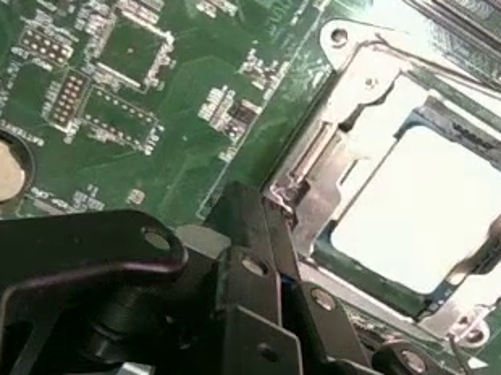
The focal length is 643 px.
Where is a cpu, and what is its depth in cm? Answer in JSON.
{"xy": [425, 201], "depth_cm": 18.1}
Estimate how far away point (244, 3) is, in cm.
16.5
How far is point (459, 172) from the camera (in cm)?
17.7
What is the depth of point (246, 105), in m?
0.178
